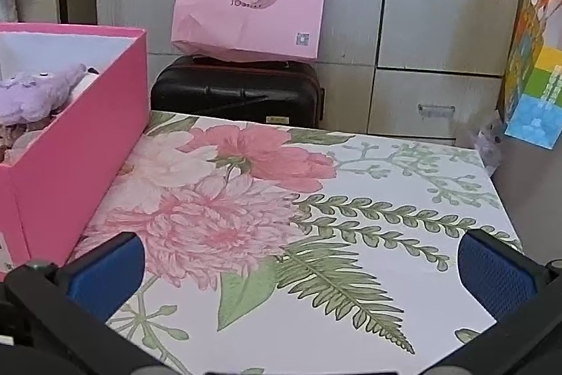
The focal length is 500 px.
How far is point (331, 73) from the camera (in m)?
1.21
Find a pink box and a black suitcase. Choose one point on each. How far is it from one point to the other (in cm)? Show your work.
Pink box: pixel (31, 209), depth ≈ 28.4 cm
Black suitcase: pixel (271, 92), depth ≈ 100.6 cm
Difference in the image plane ≈ 16.7 cm
Depth difference = 100.6 − 28.4 = 72.2 cm
Total distance = √(difference in the image plane² + depth difference²) = √(16.7² + 72.2²) = 74.1 cm
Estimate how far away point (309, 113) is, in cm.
102.0
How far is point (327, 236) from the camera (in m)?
0.40
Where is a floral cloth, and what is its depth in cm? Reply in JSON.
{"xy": [301, 251], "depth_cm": 38.6}
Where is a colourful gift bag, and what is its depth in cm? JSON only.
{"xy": [549, 65], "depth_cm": 75.2}
